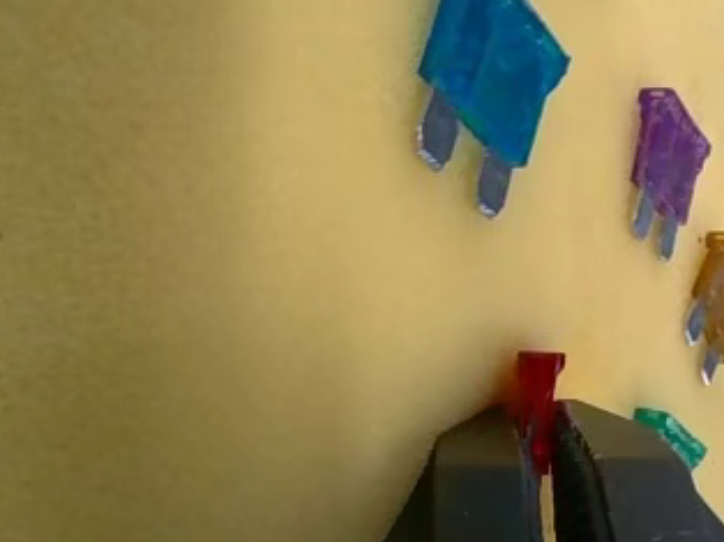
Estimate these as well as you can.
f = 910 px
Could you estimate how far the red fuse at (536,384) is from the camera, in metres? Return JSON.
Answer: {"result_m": 0.099}
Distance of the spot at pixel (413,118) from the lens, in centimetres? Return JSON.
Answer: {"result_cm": 9.2}
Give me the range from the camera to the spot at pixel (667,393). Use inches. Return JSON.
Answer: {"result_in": 5.7}
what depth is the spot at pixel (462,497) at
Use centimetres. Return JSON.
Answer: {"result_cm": 7.6}
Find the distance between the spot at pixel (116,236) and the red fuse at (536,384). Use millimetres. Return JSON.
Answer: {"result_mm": 51}
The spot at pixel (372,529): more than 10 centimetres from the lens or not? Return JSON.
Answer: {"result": false}
